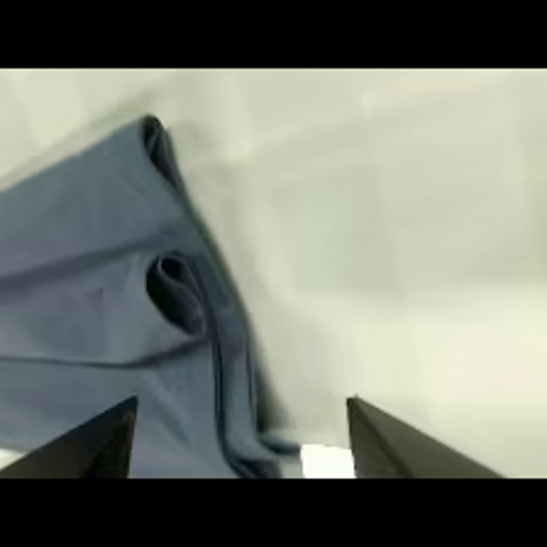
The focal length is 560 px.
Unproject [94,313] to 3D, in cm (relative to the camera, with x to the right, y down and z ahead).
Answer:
(-7.6, 0.5, 29.7)

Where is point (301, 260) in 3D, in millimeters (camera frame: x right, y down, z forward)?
(24, -16, 205)

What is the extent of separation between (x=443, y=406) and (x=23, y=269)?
0.233 m

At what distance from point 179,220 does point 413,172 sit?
99 millimetres

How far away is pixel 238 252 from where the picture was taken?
8.77 inches

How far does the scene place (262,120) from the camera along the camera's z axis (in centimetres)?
19.1

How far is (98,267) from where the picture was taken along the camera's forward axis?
276 mm

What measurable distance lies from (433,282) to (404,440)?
2.10 inches

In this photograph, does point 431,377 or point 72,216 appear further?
point 72,216

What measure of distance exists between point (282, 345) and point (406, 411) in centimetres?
5.5

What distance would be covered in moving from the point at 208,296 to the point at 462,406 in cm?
10.9

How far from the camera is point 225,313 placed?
0.239 m

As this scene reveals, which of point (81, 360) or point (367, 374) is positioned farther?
point (81, 360)

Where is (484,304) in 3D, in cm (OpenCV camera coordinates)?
(7.6, 0.0, 17.1)

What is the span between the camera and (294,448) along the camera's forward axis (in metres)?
0.251

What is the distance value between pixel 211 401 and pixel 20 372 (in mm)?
174

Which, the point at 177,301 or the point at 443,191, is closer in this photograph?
the point at 443,191

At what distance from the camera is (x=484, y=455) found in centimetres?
19.3

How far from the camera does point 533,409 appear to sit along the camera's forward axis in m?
0.176

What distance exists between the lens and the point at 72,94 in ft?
0.792

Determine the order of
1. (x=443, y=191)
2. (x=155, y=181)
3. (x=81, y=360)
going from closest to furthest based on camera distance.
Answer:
(x=443, y=191), (x=155, y=181), (x=81, y=360)

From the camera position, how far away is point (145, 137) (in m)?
0.223

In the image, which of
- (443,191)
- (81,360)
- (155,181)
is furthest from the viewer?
(81,360)
